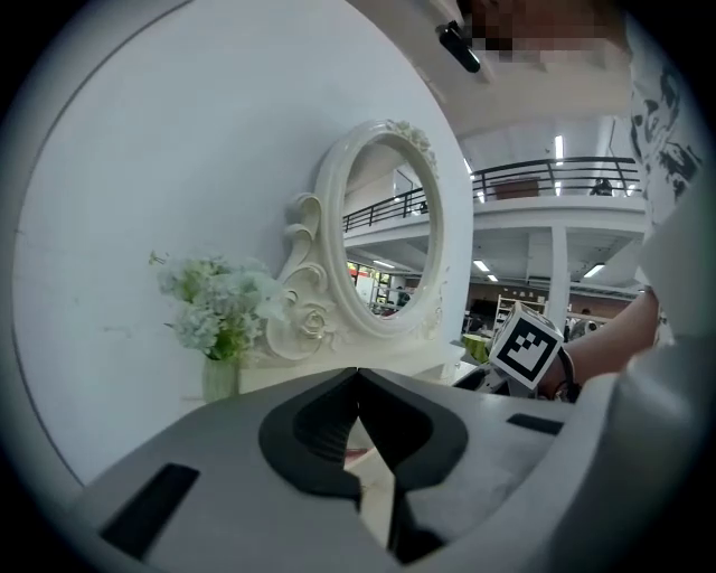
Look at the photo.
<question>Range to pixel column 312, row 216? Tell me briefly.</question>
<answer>291 mm.</answer>
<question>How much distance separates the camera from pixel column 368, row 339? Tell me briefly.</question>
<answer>419 mm.</answer>
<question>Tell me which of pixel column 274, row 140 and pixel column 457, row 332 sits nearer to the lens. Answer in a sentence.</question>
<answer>That's pixel column 274, row 140.</answer>
